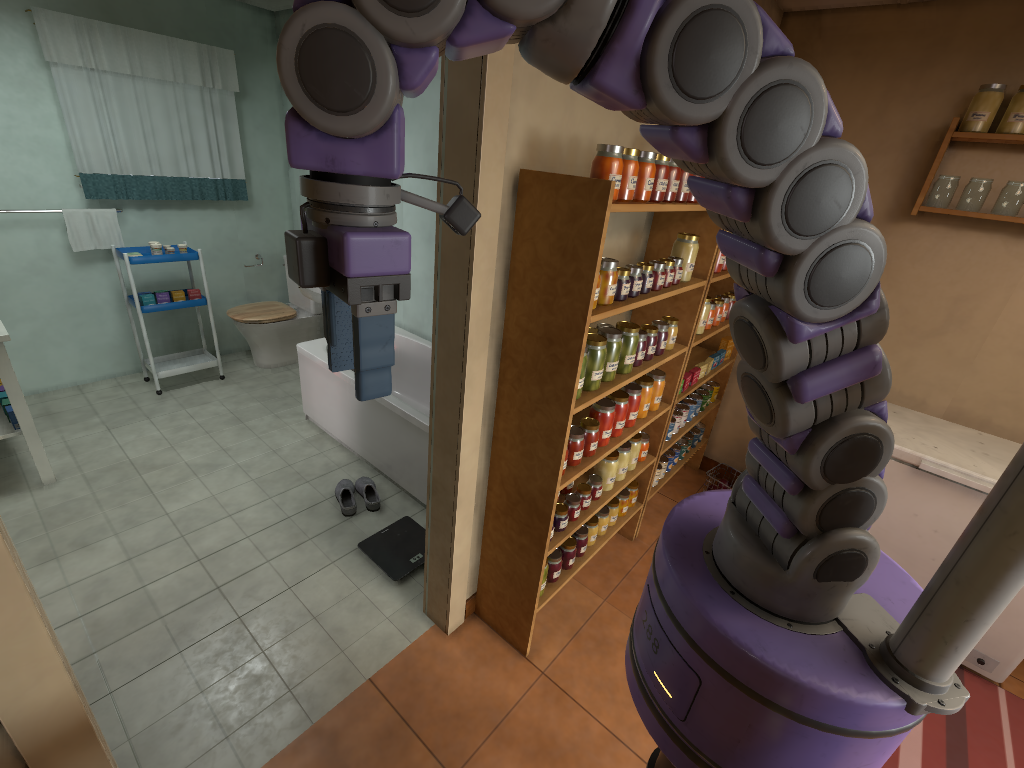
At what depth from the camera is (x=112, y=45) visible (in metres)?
2.733

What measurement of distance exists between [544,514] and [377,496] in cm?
126.7

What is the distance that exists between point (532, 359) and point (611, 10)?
1116mm

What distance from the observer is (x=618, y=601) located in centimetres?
210.1

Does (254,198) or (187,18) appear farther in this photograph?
(254,198)

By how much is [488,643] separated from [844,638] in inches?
62.16

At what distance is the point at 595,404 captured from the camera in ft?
5.467

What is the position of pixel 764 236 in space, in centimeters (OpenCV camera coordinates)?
(19.5, -11.4, 36.3)

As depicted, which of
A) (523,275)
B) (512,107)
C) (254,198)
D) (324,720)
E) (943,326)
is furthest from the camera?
(254,198)

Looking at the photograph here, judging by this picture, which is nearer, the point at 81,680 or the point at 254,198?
the point at 81,680

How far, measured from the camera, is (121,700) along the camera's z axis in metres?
1.541

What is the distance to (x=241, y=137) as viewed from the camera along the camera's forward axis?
3466 mm

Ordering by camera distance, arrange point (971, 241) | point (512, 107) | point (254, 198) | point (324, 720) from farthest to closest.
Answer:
point (254, 198) > point (971, 241) > point (324, 720) > point (512, 107)

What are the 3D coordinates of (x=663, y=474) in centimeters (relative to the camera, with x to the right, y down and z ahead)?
(81.6, 48.7, 253.9)

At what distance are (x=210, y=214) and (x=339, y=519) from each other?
2619 mm

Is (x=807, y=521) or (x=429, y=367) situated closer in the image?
(x=807, y=521)

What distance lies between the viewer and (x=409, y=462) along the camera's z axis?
2436 millimetres

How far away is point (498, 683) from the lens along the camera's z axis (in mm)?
1719

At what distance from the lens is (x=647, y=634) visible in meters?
0.662

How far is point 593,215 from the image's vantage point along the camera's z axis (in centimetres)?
113.9

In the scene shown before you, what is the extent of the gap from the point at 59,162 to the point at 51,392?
1.463 m

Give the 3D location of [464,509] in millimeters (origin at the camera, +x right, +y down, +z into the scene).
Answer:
(-164, 433, 1626)

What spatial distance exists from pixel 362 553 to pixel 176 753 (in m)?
0.893
